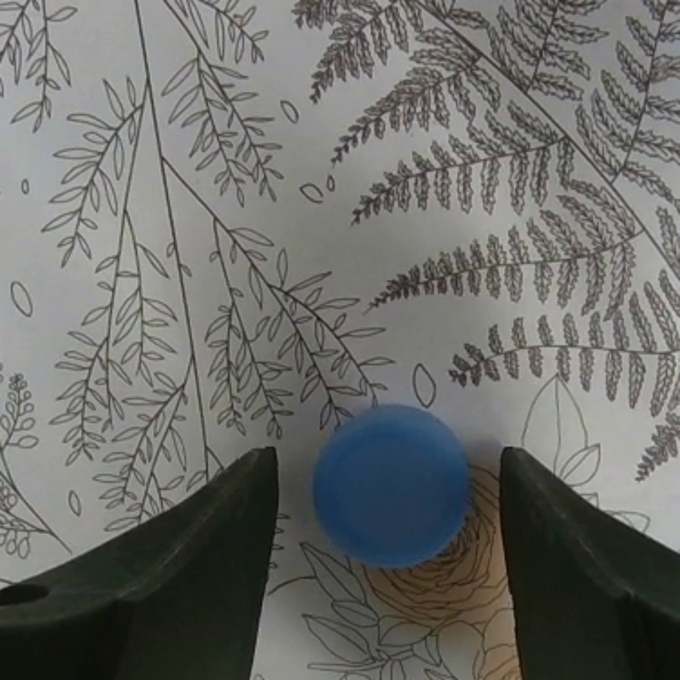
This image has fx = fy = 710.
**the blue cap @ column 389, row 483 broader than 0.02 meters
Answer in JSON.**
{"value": true}

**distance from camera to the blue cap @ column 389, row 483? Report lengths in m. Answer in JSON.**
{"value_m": 0.139}

